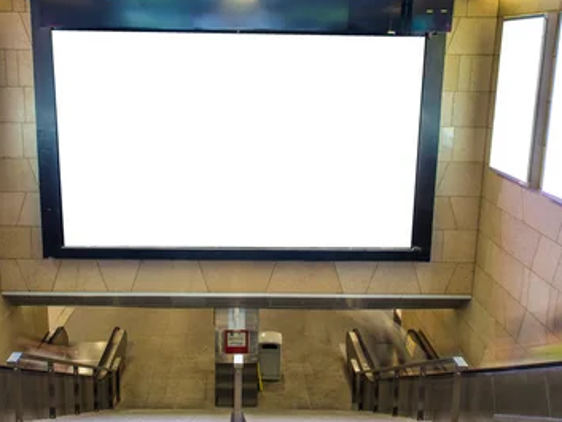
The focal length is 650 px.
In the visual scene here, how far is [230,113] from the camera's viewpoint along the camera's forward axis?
23.5 ft

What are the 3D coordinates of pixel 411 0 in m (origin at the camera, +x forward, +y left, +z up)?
(6.69, -1.34, 2.16)

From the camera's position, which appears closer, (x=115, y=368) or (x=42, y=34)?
(x=42, y=34)

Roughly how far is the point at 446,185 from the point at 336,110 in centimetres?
151

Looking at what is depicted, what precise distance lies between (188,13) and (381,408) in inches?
194

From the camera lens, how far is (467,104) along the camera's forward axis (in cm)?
724

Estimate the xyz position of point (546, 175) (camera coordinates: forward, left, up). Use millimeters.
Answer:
(5985, -2380, 319)

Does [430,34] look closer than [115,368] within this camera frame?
Yes

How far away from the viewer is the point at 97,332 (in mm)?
10588

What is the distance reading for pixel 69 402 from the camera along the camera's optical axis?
6500 mm

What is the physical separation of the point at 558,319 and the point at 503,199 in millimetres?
1553

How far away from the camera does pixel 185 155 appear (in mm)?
7202

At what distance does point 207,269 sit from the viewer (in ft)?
24.8

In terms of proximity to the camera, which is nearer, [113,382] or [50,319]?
[113,382]

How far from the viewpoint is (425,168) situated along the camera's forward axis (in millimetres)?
7338

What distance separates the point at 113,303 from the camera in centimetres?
763

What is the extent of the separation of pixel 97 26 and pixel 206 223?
2442mm

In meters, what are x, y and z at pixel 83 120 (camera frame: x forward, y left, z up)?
(7.02, 2.16, 0.99)

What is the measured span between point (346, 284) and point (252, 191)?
1.55 meters

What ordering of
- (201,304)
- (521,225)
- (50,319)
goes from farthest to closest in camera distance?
(50,319)
(201,304)
(521,225)

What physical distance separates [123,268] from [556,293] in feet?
14.9

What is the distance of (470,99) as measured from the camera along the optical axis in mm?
7229

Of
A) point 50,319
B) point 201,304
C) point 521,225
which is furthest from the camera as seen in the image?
point 50,319
